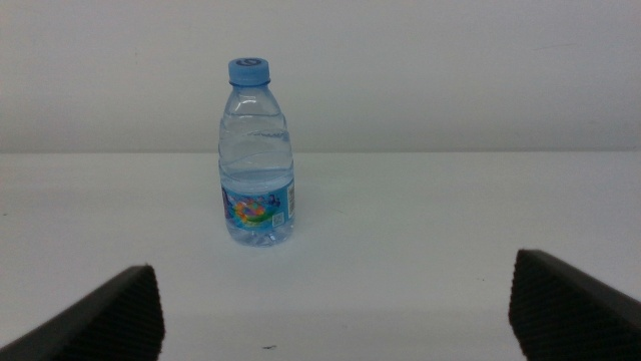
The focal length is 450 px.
What's the spacing between the jaw tips and the bottle?
Answer:
25.7cm
